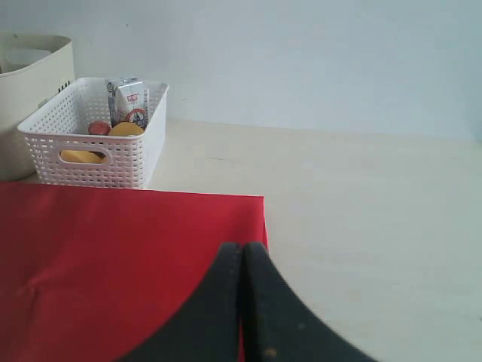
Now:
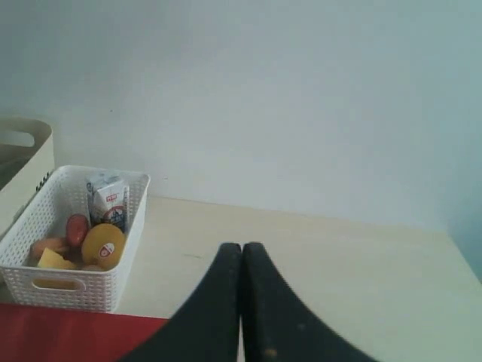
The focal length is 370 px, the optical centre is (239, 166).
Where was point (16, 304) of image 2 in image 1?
[42, 184]
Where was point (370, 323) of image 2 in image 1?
[403, 202]
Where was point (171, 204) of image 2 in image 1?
[190, 124]
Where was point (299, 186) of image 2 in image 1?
[319, 97]
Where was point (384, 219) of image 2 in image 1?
[408, 129]
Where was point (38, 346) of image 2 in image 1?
[67, 214]
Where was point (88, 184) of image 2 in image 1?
[108, 84]
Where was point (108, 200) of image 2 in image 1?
[129, 100]
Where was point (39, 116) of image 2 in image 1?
[57, 35]
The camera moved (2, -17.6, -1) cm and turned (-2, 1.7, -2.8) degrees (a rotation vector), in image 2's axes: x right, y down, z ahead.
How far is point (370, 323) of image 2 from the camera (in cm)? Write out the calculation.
Match in image 1: (403, 202)
Lens distortion: small
With the camera's turn undone = (403, 202) rotated by (2, -1.7, 2.8) degrees = (388, 196)
Shift in y = 196 - 323 = -127 px
Pixels from centre = 196 - 166 = 30 px
Depth = (focal length * move down - pixels from centre * move ahead) / shift = (370 * (-17.6) - 30 * (-1)) / (-127) = (-6512 - (-30)) / (-127) = -6482 / (-127) = 51.0 cm
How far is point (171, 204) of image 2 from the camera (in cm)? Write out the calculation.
Match in image 1: (190, 124)
Lens distortion: small
With the camera's turn undone = (190, 124) rotated by (2, -1.7, 2.8) degrees = (181, 108)
Shift in y = 108 - 204 = -96 px
Pixels from centre = 108 - 166 = -58 px
Depth = (focal length * move down - pixels from centre * move ahead) / shift = (370 * (-17.6) - (-58) * (-1)) / (-96) = (-6512 - 58) / (-96) = -6570 / (-96) = 68.4 cm
